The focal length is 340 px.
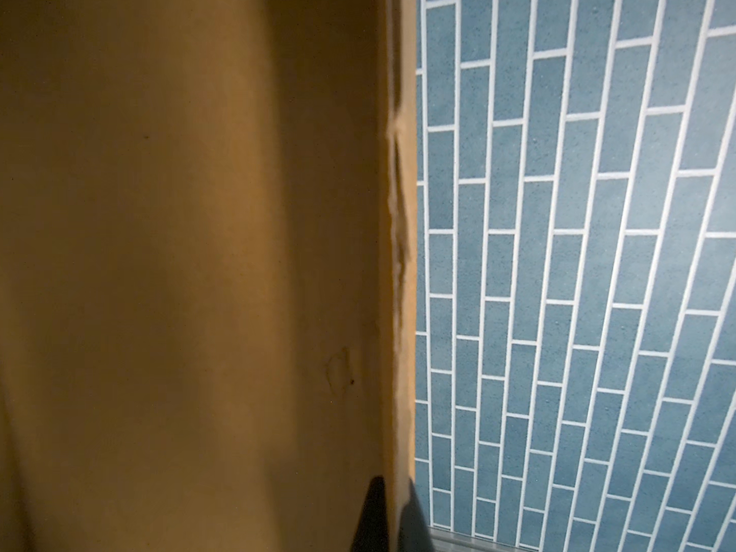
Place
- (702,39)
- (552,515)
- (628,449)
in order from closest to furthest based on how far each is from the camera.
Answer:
1. (702,39)
2. (628,449)
3. (552,515)

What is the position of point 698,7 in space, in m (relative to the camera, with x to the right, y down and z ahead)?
(0.329, -0.250, 0.341)

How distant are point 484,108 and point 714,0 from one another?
0.740 ft

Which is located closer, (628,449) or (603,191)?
(603,191)

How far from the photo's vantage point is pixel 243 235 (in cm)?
11.6

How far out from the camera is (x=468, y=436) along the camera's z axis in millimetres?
581

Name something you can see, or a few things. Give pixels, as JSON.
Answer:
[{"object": "cardboard panel", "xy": [154, 242]}]

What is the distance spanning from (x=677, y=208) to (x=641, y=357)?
190 millimetres

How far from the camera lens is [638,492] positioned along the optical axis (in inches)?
19.98

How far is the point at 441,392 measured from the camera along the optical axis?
0.572 m

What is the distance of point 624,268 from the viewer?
0.426 m

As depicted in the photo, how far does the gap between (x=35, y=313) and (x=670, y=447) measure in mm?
700

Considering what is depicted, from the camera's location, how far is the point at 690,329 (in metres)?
0.420

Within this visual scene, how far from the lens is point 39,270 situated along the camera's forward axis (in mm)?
138

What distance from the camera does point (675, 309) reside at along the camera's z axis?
16.50 inches

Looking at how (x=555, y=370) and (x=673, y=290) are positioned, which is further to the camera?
(x=555, y=370)

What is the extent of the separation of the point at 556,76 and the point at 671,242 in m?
0.231

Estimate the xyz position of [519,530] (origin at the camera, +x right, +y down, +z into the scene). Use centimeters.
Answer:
(28.7, 44.7, 60.7)
